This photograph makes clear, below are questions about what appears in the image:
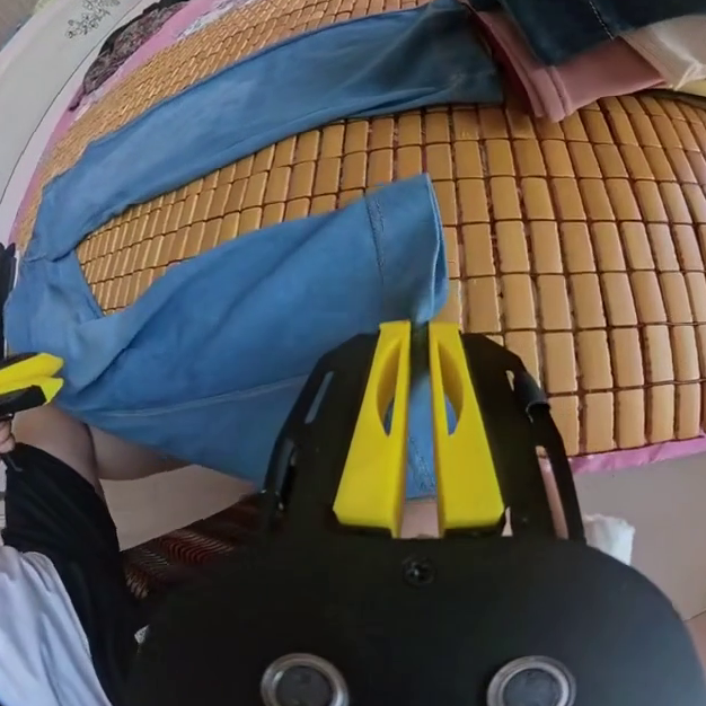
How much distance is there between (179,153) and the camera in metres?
0.32

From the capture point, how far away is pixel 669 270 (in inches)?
5.40

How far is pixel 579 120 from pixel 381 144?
17.1cm

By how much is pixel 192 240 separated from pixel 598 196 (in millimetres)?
354

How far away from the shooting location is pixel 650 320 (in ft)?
0.46

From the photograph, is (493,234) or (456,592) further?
(493,234)

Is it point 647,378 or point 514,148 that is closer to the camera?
point 647,378

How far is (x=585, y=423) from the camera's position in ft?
0.50

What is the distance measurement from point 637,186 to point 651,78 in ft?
0.28

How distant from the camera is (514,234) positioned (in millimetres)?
180

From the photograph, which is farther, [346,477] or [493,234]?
[493,234]

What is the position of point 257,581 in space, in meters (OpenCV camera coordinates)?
(-0.019, 0.041, 0.049)

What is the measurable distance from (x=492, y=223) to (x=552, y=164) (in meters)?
0.07

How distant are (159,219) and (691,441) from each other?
20.86 inches

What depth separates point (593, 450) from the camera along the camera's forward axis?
0.15 metres

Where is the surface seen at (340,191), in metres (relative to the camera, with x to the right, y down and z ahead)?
(-0.014, -0.127, 0.231)

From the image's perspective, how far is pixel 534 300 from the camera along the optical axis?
17.3 cm

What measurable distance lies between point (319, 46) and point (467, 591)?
0.48 m

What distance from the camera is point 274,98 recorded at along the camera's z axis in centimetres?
27.6

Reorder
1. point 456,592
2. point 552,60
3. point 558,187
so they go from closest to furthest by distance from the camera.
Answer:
point 456,592 < point 552,60 < point 558,187

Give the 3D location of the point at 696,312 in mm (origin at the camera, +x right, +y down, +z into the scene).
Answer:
(226, -21, 126)

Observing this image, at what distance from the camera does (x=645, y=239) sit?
145mm

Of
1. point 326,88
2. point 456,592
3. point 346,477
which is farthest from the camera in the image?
point 326,88
